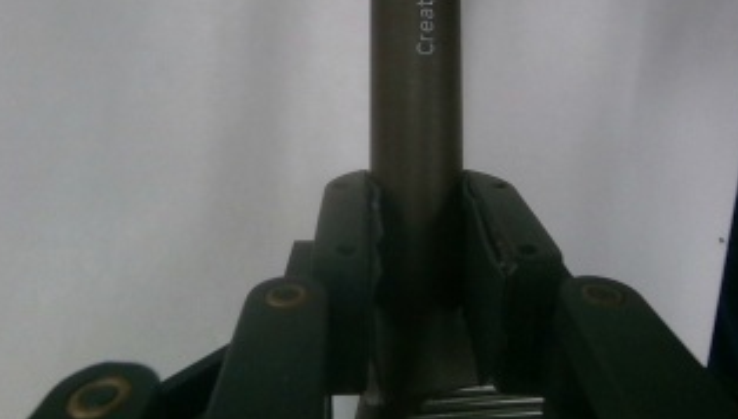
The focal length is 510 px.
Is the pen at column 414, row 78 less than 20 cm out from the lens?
Yes
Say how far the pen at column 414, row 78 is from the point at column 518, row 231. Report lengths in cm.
Best guess: 2.9 cm.
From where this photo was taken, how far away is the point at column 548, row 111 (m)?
Approximately 0.174 m.
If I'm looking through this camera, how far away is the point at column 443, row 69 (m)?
It's 0.082 m away.
